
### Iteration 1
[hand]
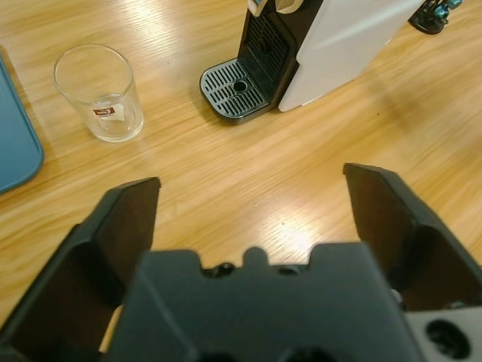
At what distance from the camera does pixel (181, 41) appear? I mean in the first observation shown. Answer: 39.4 cm
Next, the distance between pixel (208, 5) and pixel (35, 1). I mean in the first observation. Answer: 24.8 cm

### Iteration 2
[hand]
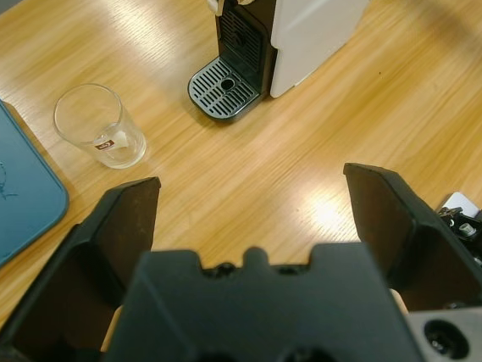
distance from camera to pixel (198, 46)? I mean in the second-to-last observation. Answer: 39.8 cm
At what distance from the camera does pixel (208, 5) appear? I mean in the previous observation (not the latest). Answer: 42.8 cm
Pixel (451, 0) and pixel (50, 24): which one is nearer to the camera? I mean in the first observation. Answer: pixel (50, 24)
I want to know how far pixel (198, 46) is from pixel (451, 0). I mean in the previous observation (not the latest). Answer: 50.1 cm
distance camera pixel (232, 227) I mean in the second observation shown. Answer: 32.5 cm
